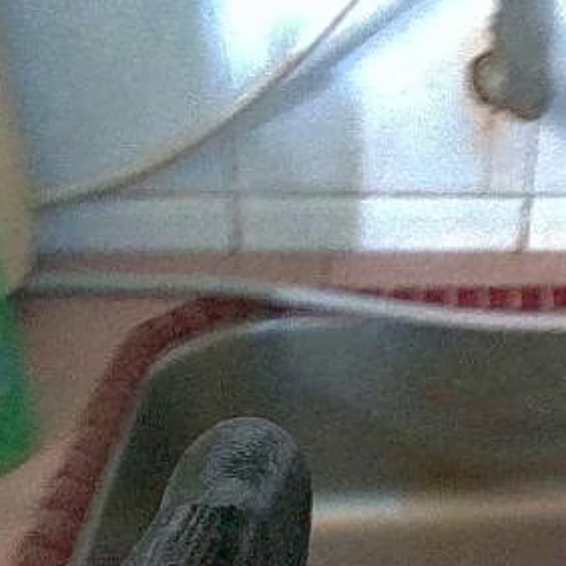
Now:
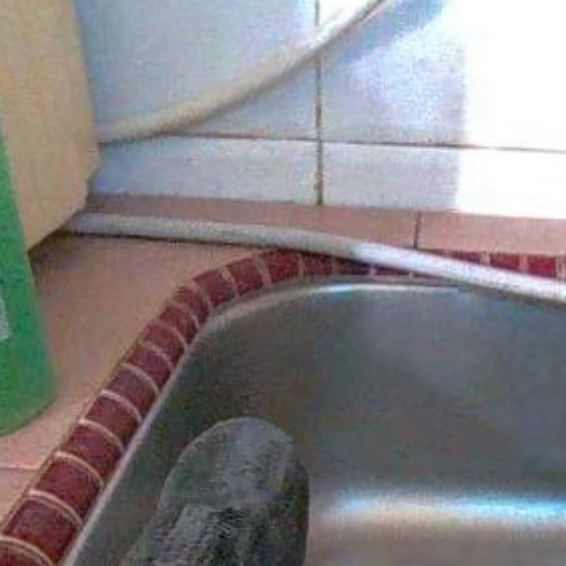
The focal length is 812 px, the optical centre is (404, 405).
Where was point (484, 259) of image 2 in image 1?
[387, 293]
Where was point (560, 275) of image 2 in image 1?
[452, 303]
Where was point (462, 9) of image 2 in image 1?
[353, 78]
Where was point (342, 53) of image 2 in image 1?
[251, 120]
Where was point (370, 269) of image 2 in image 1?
[291, 308]
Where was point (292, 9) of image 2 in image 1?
[206, 84]
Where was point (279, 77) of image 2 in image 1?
[196, 143]
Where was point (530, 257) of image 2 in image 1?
[426, 289]
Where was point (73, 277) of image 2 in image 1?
[30, 334]
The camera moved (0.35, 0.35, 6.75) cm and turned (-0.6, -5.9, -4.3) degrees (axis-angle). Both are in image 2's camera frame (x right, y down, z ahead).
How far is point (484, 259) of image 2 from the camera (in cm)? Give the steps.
In image 1: (387, 293)
Lens distortion: small
With the camera's turn undone = (387, 293) rotated by (0.6, 5.9, 4.3) degrees = (480, 286)
Disparity in y = 286 - 259 = 27 px
Pixels from centre = 286 - 405 = -119 px
Depth = (focal length * move down - pixels from centre * move ahead) / disparity = (812 * 0.35 - (-119) * 6.75) / 27 = (284.2 - (-803.25)) / 27 = 1087.45 / 27 = 40.3 cm
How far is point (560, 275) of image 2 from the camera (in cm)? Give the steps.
In image 1: (452, 303)
Lens distortion: small
With the camera's turn undone = (452, 303) rotated by (0.6, 5.9, 4.3) degrees = (545, 300)
Disparity in y = 300 - 275 = 25 px
Pixels from centre = 300 - 405 = -105 px
Depth = (focal length * move down - pixels from centre * move ahead) / disparity = (812 * 0.35 - (-105) * 6.75) / 25 = (284.2 - (-708.75)) / 25 = 992.95 / 25 = 39.7 cm
